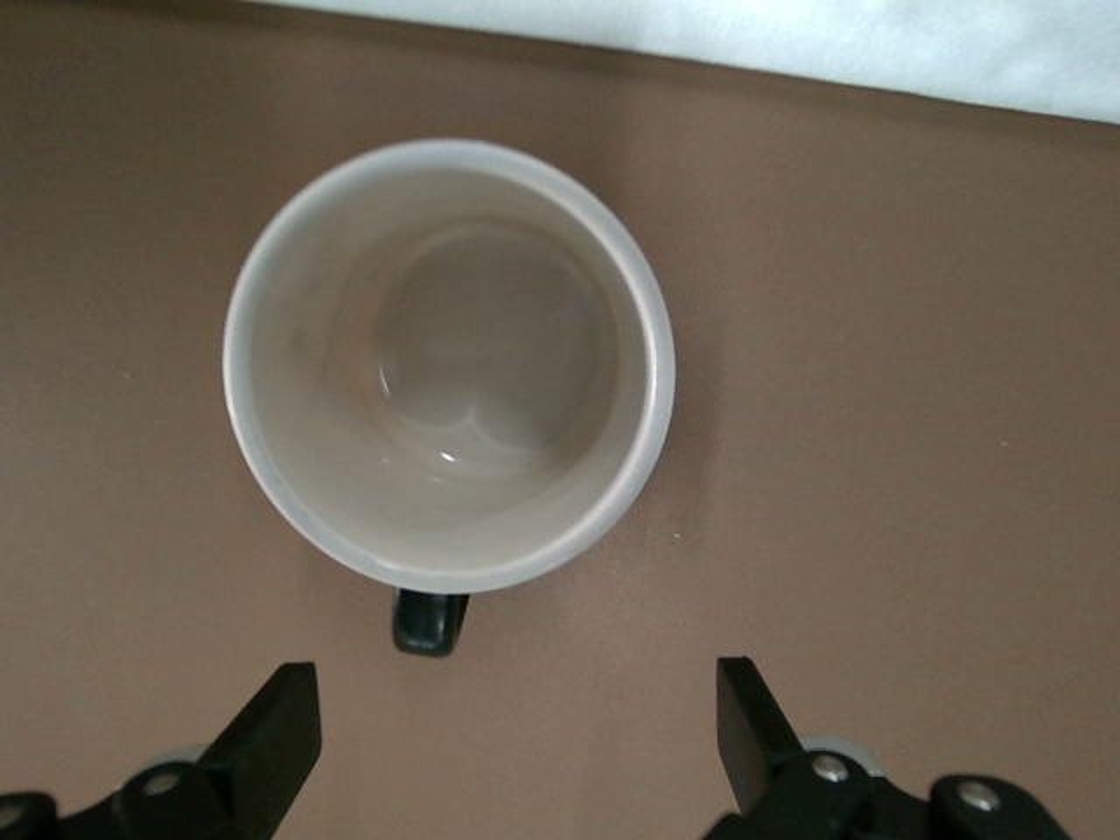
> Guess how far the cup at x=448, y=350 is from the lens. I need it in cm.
22.3
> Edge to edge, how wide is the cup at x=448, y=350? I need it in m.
0.093
